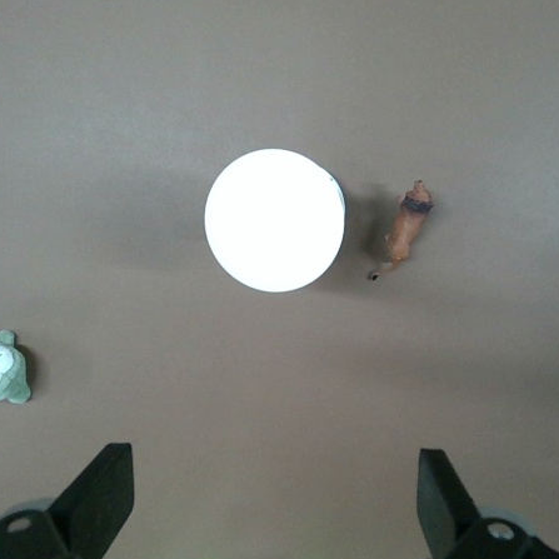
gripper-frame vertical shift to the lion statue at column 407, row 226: up by 4 in
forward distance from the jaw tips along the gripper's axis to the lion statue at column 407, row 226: 16 in
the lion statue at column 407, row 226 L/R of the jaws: right
